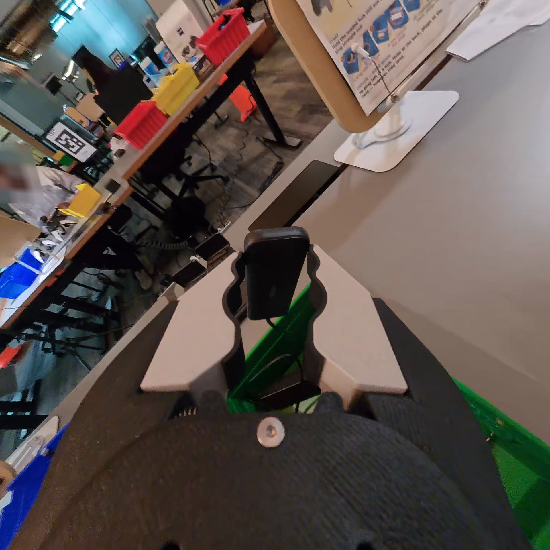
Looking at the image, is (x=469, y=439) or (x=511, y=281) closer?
(x=469, y=439)

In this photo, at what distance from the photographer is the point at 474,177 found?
381 mm

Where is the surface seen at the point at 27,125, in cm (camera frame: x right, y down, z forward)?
(-535.3, -324.2, 498.8)

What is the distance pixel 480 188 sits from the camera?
14.50 inches

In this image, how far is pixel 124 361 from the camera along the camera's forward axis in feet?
0.228

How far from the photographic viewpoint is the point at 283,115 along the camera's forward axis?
2.333 meters

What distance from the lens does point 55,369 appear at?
230.9 cm

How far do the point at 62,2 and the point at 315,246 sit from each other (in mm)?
7649

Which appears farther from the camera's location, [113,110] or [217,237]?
[113,110]

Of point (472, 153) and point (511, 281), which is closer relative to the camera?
point (511, 281)

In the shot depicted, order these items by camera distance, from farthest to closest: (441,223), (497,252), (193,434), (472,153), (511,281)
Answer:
(472,153) → (441,223) → (497,252) → (511,281) → (193,434)

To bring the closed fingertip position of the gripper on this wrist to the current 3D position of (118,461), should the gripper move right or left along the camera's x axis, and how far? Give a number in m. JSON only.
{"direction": "left", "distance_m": 0.031}

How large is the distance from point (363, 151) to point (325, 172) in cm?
9.3

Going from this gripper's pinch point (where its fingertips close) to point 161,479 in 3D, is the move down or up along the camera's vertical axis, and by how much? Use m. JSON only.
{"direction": "down", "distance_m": 0.053}

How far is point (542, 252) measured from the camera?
29.4 cm

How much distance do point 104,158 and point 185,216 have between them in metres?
1.996

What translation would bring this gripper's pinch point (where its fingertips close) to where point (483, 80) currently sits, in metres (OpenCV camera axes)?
(0.413, -0.371, 0.305)

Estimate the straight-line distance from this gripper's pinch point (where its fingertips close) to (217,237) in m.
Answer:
0.404

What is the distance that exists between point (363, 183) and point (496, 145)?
0.212 metres

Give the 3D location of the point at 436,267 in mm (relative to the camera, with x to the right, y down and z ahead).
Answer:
(244, -11, 348)

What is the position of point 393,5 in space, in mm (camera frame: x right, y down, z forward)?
(165, -375, 321)

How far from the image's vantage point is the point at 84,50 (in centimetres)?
334.9

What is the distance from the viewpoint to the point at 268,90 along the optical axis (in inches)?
110.37

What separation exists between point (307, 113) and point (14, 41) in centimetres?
610.8

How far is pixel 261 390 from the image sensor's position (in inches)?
14.55

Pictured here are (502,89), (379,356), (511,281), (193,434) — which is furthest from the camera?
(502,89)

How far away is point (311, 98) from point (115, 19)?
5.627m
